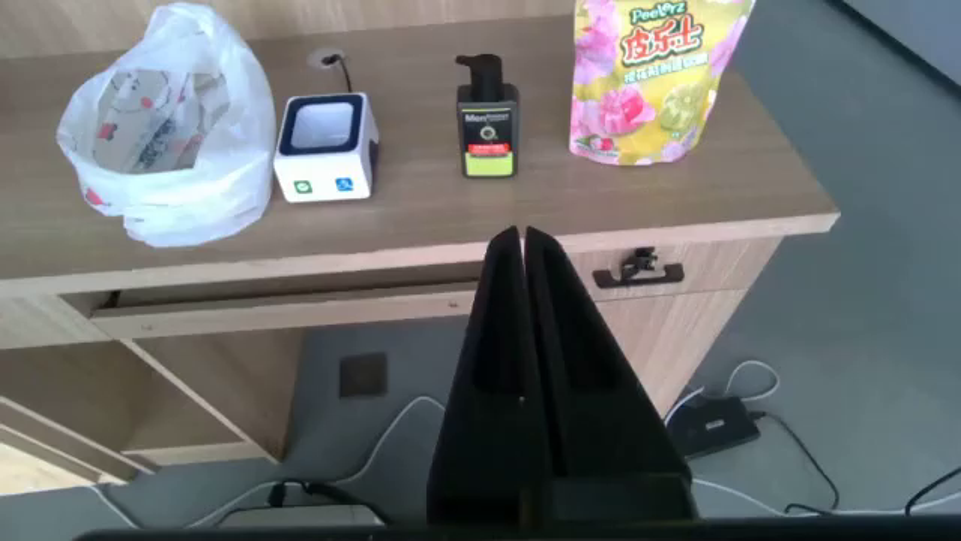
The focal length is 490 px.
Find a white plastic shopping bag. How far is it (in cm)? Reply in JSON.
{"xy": [168, 122], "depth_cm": 62.7}
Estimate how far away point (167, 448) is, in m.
1.015
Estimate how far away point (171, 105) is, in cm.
63.9
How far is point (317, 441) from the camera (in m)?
1.096
